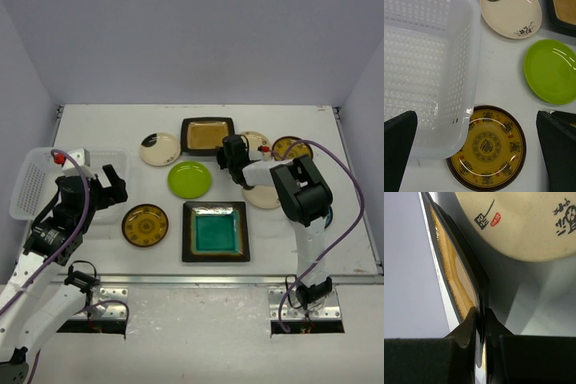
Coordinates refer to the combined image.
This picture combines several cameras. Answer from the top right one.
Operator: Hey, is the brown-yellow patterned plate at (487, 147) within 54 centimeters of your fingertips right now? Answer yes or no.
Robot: Yes.
